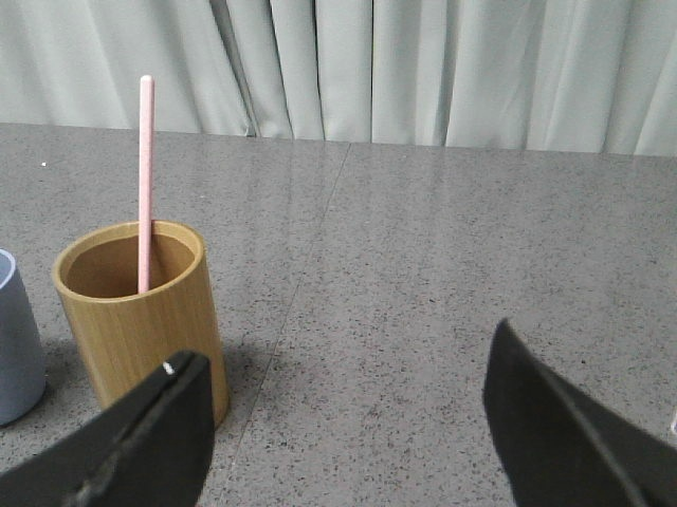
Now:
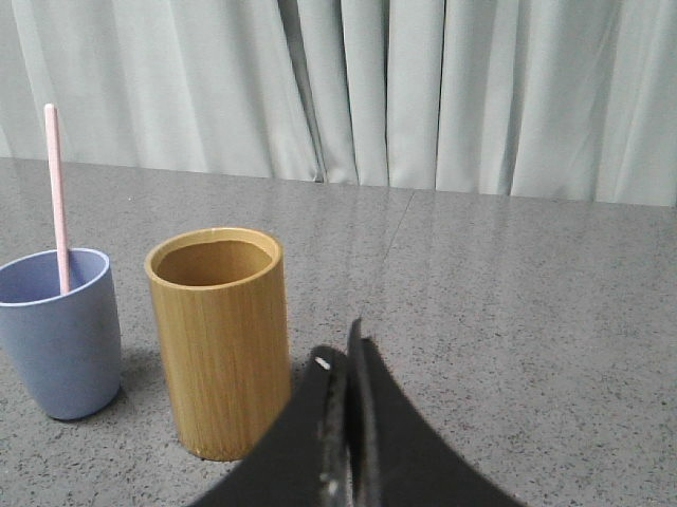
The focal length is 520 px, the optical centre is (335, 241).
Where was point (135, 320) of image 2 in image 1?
[59, 308]
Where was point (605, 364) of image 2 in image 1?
[531, 325]
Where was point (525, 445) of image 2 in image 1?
[455, 415]
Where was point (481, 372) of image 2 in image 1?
[416, 341]
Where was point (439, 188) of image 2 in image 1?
[375, 140]
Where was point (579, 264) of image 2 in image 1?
[509, 219]
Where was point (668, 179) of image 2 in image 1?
[594, 125]
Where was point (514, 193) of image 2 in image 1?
[449, 144]
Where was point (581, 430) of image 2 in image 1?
hidden
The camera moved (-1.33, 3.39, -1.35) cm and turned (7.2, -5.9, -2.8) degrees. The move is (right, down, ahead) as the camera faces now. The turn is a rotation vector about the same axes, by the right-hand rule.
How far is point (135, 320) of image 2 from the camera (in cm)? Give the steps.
Same point in image 1: (59, 308)
Lens distortion: small
With the camera's turn undone = (59, 308) rotated by (-7.2, 5.9, 2.8) degrees = (115, 359)
Disparity in y = 359 - 320 = 39 px
Pixels from centre = 359 - 241 = 118 px
Depth = (focal length * move down - pixels from centre * move ahead) / disparity = (520 * 3.39 - 118 * (-1.35)) / 39 = (1762.8 - (-159.3)) / 39 = 1922.1 / 39 = 49.3 cm
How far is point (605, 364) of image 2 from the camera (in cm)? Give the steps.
Same point in image 1: (531, 325)
Lens distortion: small
With the camera's turn undone = (531, 325) rotated by (-7.2, 5.9, 2.8) degrees = (596, 411)
Disparity in y = 411 - 364 = 47 px
Pixels from centre = 411 - 241 = 170 px
Depth = (focal length * move down - pixels from centre * move ahead) / disparity = (520 * 3.39 - 170 * (-1.35)) / 47 = (1762.8 - (-229.5)) / 47 = 1992.3 / 47 = 42.4 cm
